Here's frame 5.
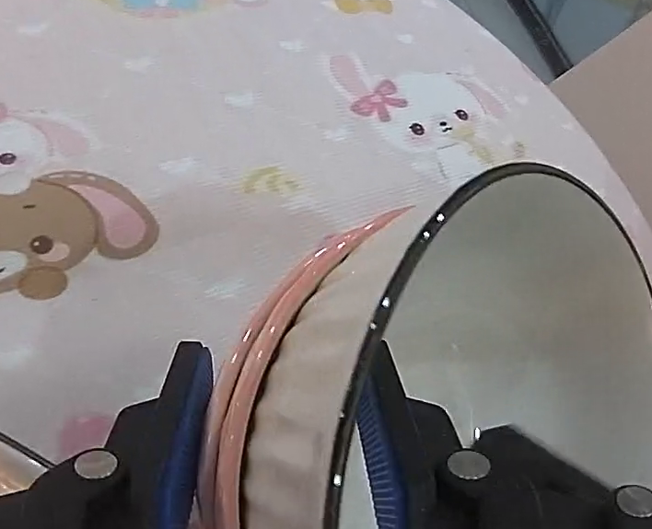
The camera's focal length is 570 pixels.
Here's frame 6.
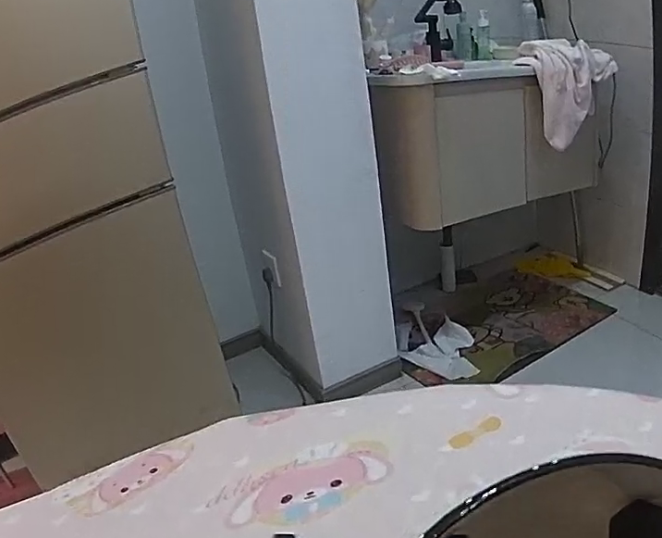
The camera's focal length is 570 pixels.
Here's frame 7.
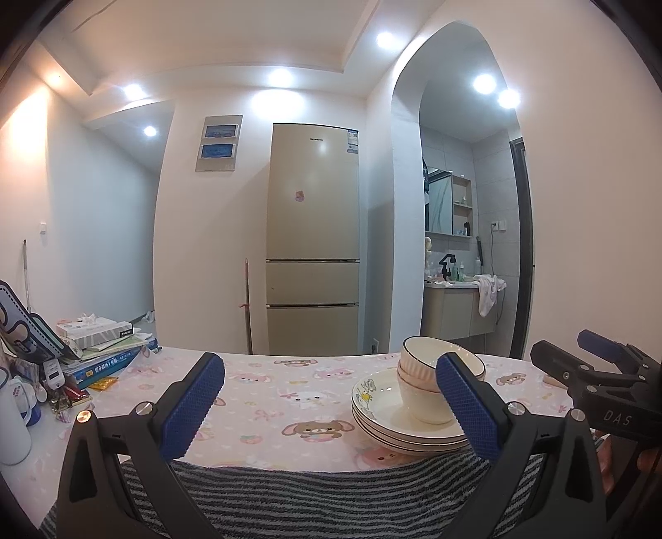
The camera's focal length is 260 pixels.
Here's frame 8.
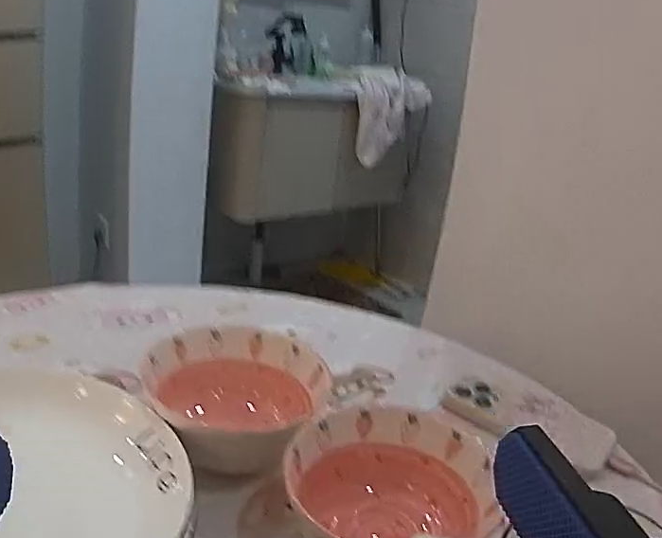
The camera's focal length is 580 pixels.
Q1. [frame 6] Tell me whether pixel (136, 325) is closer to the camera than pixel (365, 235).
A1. yes

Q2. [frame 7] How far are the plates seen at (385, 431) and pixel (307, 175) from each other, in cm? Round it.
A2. 133 centimeters

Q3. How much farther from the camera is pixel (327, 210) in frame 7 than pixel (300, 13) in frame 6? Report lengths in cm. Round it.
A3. 22 centimeters

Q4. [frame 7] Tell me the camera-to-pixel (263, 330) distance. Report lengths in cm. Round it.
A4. 163 centimeters

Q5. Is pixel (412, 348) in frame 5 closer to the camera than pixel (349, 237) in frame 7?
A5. yes

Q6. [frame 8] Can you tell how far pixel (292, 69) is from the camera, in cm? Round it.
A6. 207 centimeters

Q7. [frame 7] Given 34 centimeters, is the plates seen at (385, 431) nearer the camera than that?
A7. yes

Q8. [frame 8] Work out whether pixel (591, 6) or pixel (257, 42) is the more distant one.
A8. pixel (257, 42)

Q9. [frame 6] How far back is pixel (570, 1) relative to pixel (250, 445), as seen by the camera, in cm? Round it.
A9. 138 centimeters

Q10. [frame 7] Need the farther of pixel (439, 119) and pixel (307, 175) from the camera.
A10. pixel (439, 119)

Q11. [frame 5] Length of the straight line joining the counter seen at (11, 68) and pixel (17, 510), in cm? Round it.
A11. 14 centimeters

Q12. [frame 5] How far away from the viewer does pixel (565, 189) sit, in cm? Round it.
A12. 11 centimeters

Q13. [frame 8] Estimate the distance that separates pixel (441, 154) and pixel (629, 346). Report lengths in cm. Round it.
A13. 171 centimeters

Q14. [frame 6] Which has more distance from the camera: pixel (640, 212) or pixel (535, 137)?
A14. pixel (640, 212)

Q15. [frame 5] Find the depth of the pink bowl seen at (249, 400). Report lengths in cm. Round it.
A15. 9 centimeters

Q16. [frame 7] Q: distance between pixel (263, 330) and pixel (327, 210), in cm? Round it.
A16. 88 centimeters

